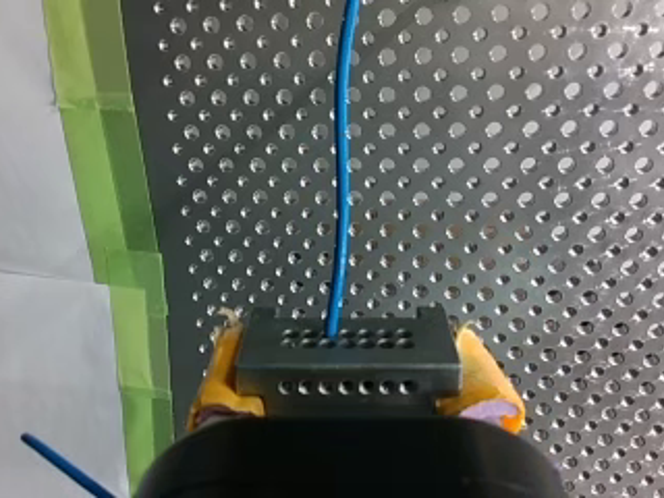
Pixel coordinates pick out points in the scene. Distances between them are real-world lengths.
The distance of point (x=303, y=223) from point (x=274, y=279) is about 4 cm.
Point (x=303, y=223) lies at roughly 39 cm from the camera.
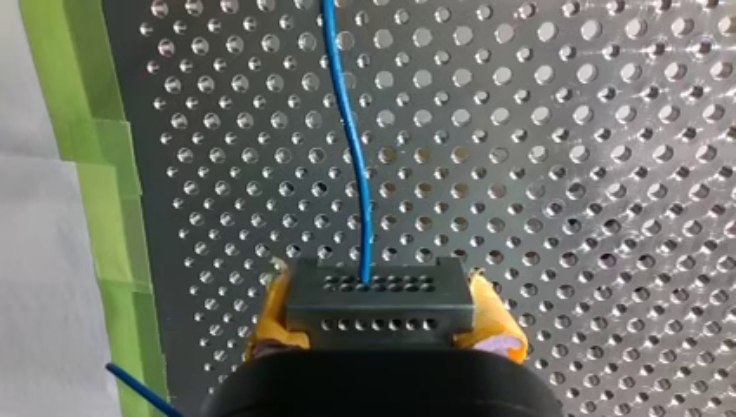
The distance of point (x=44, y=195) from point (x=414, y=233) is about 24 cm.
Point (x=44, y=195) lies at roughly 34 cm from the camera.
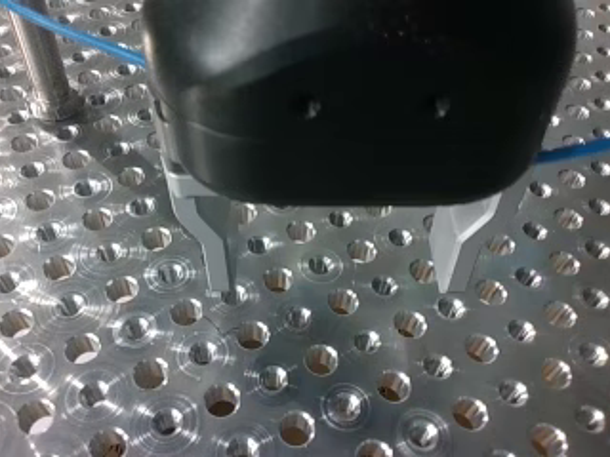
The distance of the steel post at (x=37, y=58) from point (x=536, y=307) is about 17 cm.
Point (x=317, y=334) lies at roughly 16 cm from the camera.
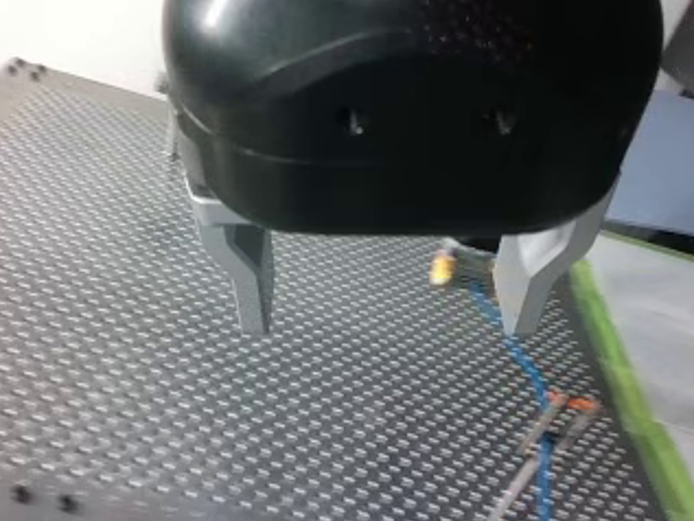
The distance of point (x=178, y=412) from point (x=347, y=346) is about 19 cm.
Point (x=587, y=331) lies at roughly 82 cm from the camera.
